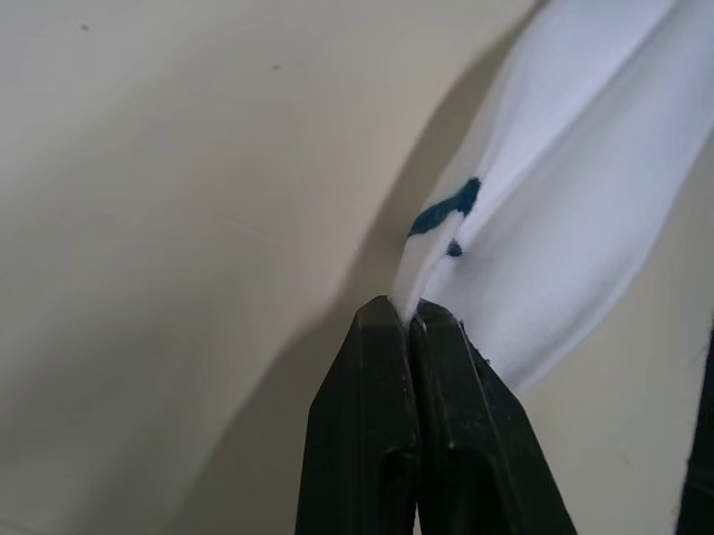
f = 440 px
1. Is the gap between the camera and the spot at (210, 390) smaller than 150 mm? Answer yes or no.
yes
2. What is the distance between the camera and the spot at (248, 407), in mm?
103 mm
3. what is distance of the spot at (485, 416) to the camera
(in mm)
61 mm
4. how far the spot at (210, 390) from the spot at (509, 299)
(in mm)
73 mm
5. How far is the spot at (347, 390) from me, looking through this camera, in mm?
65 mm
